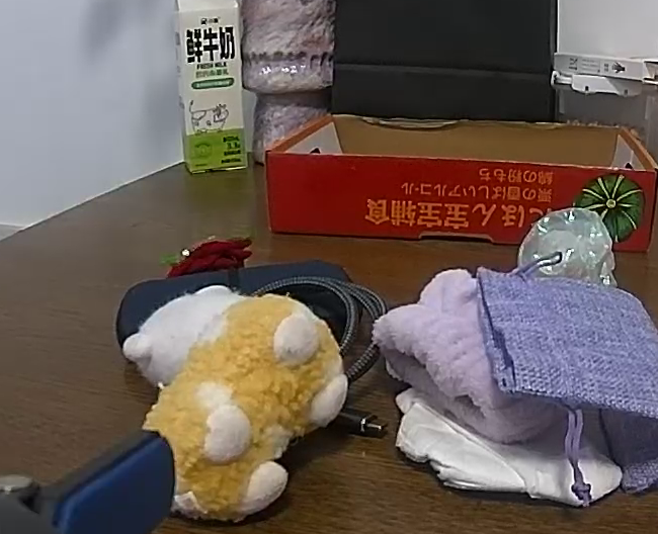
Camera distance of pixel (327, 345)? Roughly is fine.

32 centimeters

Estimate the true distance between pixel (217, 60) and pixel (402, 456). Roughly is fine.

66 centimeters

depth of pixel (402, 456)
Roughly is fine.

33 centimeters

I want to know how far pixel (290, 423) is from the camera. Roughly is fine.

30 centimeters

